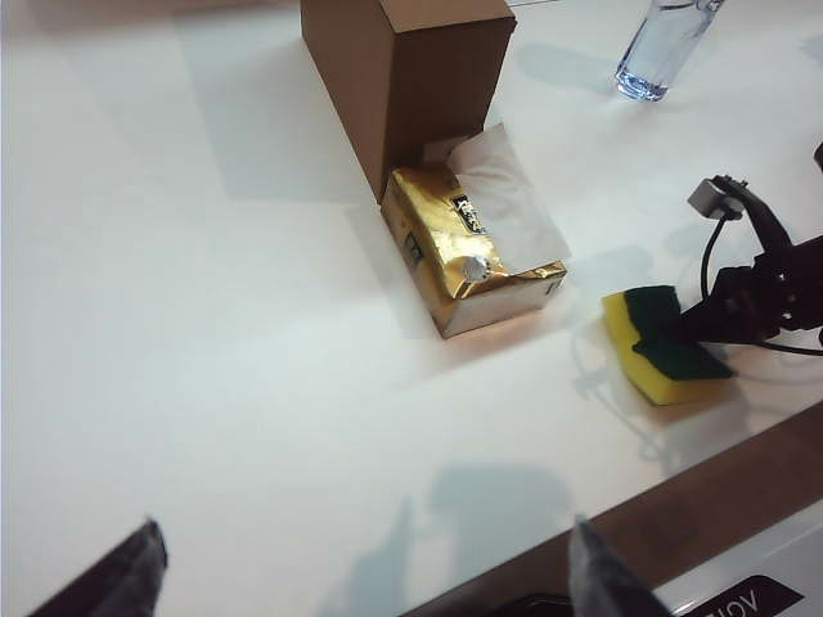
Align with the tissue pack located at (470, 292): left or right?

right

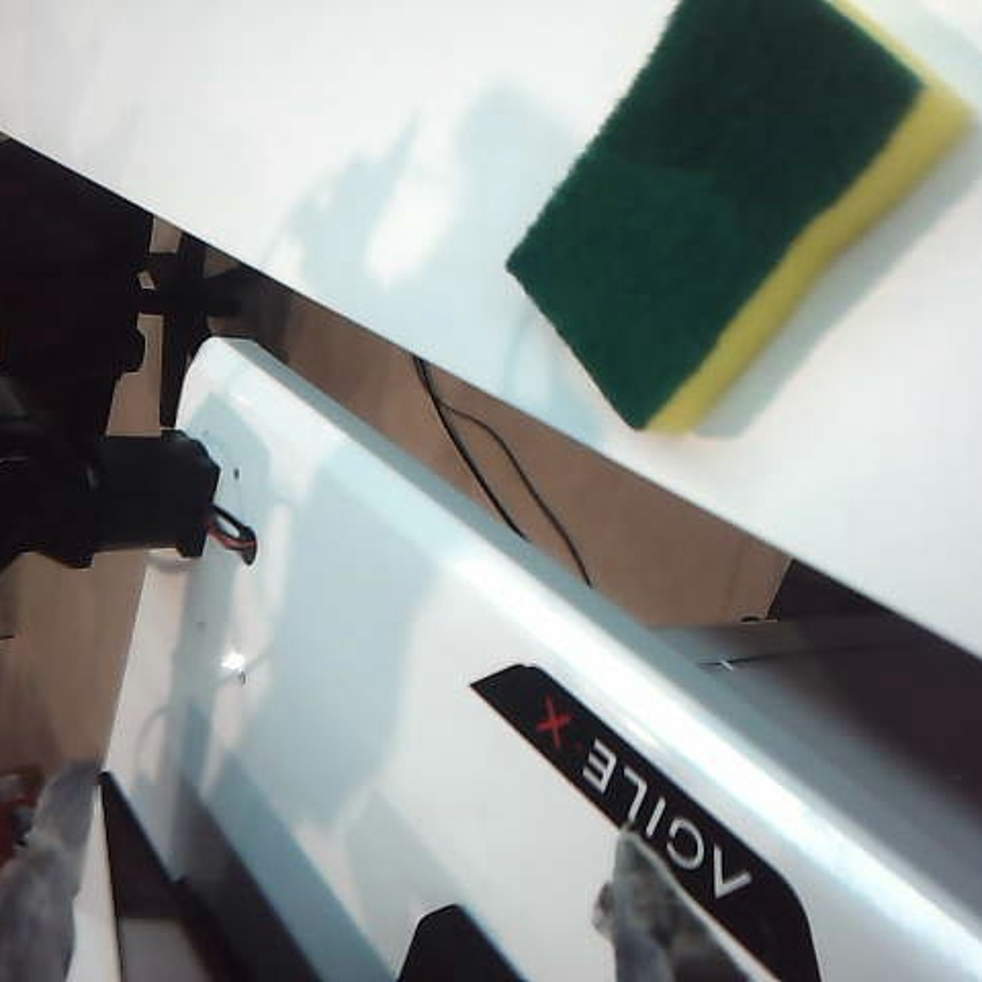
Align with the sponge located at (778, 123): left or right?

right

